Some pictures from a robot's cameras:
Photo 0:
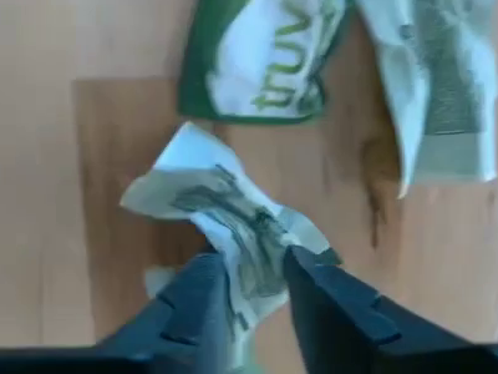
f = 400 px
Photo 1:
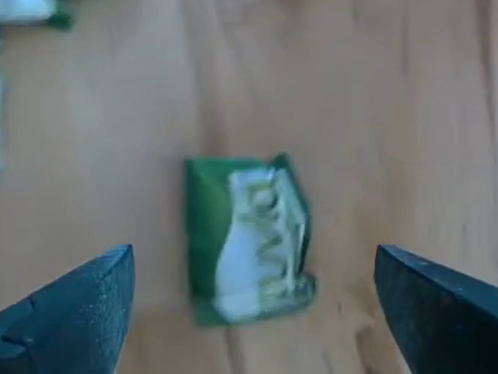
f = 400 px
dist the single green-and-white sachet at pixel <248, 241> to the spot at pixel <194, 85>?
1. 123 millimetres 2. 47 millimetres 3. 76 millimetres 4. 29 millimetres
2. 47 millimetres
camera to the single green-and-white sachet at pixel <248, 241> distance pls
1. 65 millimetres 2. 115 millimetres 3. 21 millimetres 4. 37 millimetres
2. 115 millimetres
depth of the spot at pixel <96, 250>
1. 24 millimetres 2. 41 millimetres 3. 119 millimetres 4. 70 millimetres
3. 119 millimetres
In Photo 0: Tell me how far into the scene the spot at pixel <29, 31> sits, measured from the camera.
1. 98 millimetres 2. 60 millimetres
1. 98 millimetres
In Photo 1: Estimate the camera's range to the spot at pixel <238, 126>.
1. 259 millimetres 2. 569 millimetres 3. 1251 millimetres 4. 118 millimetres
4. 118 millimetres
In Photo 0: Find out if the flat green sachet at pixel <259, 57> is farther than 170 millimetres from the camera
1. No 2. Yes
1. No
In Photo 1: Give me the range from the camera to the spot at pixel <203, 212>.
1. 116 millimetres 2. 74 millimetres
1. 116 millimetres
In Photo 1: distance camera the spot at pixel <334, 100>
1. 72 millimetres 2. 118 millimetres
2. 118 millimetres
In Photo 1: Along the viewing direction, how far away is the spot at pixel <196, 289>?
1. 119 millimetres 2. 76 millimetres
1. 119 millimetres
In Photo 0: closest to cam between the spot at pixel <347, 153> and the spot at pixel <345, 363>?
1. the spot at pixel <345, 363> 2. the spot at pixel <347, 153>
1. the spot at pixel <345, 363>
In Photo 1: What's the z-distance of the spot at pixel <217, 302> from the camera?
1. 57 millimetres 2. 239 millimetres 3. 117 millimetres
3. 117 millimetres
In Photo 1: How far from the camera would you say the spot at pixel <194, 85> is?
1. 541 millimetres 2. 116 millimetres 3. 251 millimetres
2. 116 millimetres
